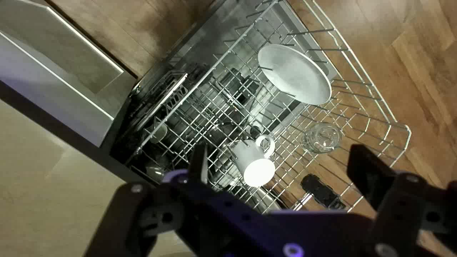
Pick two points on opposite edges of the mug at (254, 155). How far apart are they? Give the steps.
Physical size ≈ 12.1 cm
Edge pixels: (250, 139), (263, 184)
Size in the image = sqrt((263 - 250)^2 + (184 - 139)^2) = 47 px
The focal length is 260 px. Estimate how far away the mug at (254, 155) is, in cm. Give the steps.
Depth = focal length * physical size / size in the image = 260 * 12.1 / 47 = 66.9 cm
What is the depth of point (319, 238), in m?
0.084
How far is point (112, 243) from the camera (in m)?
0.081
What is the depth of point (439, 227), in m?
0.114
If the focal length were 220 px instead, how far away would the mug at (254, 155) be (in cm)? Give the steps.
Depth = focal length * physical size / size in the image = 220 * 12.1 / 47 = 56.6 cm
